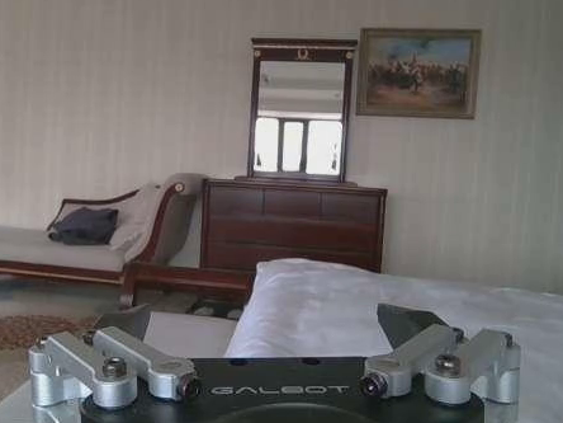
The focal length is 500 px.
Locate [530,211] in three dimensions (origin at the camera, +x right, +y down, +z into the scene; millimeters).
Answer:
(1717, -3, 3606)

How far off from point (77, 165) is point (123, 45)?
99.2 cm

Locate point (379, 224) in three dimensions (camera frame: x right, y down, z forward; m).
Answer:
(0.608, 0.077, 3.192)

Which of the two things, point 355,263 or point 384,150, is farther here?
point 384,150

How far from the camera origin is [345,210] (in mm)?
3193

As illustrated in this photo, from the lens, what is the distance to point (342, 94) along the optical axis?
3.58 m

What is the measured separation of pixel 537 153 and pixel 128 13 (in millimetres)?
3112

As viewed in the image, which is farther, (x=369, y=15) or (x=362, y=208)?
(x=369, y=15)

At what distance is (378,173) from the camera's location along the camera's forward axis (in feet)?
11.96

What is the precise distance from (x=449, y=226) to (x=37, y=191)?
3.13m

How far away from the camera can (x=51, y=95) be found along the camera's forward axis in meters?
3.74

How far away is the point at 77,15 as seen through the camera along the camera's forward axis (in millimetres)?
3687

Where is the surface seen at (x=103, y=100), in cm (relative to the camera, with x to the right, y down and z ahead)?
(-137.0, -85.0, 372.0)

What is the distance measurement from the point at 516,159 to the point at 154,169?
2.60m

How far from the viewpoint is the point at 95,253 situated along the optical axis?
3.08 meters

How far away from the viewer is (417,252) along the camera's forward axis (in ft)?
12.04

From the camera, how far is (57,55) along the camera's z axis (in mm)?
3716

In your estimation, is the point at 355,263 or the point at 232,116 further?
the point at 232,116

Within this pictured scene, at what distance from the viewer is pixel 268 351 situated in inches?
36.31

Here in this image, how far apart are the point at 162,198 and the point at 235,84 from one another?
3.822 ft

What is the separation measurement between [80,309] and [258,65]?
6.786ft
